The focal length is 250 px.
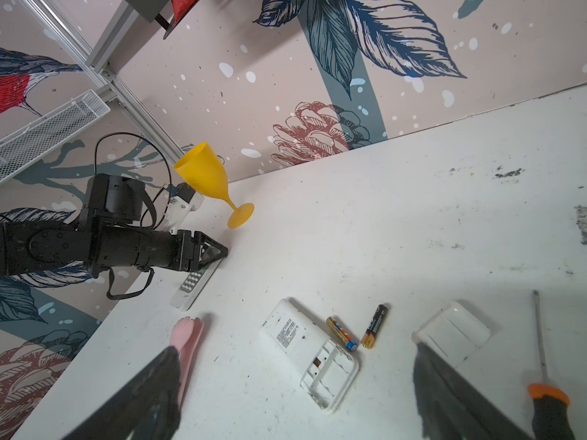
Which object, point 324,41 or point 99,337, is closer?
point 324,41

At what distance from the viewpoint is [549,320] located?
19.2 centimetres

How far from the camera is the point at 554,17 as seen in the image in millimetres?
311

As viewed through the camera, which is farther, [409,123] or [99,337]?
[99,337]

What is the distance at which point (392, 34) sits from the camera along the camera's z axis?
0.394 meters

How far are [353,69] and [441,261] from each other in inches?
14.16

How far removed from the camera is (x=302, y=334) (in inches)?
10.95

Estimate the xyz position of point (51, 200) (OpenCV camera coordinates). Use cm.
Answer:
(-57.1, -4.3, 59.4)

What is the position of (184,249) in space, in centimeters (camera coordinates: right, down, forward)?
(-18.1, 4.7, 41.8)

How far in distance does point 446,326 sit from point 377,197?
7.95 inches

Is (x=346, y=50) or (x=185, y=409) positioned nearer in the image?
(x=185, y=409)

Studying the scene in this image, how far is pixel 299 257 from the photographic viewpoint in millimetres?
388

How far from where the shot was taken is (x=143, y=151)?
0.753 meters

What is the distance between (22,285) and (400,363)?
0.757 meters

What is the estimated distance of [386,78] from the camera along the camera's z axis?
440mm

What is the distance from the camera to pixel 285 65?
0.497 m

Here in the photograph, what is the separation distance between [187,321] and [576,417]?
40.1 cm

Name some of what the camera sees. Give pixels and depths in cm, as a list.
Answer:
- keypad remote [194,283]: 47.5 cm
